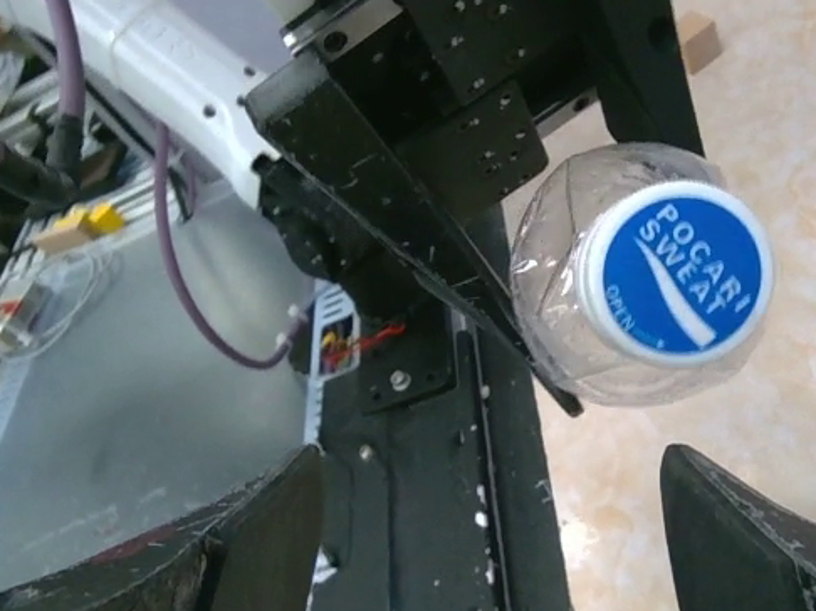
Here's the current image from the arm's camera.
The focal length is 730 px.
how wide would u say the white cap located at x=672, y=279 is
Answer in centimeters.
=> That'd be about 2.9 cm.
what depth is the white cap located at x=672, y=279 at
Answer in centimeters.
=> 11.1 cm, roughly.
